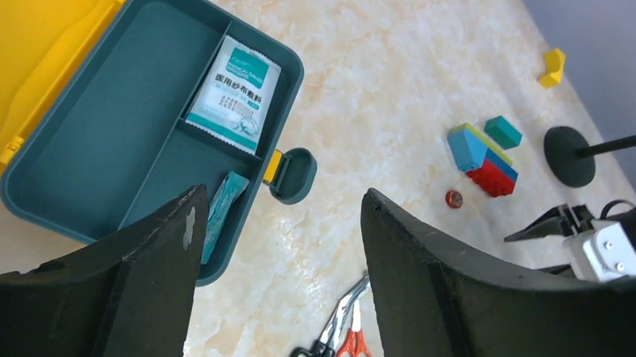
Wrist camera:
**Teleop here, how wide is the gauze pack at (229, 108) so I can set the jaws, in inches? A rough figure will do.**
2 inches

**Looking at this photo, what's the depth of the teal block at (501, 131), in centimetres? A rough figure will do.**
58 centimetres

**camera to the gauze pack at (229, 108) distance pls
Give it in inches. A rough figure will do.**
12 inches

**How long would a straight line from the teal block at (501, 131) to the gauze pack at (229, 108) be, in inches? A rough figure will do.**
18 inches

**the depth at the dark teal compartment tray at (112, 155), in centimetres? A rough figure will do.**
29 centimetres

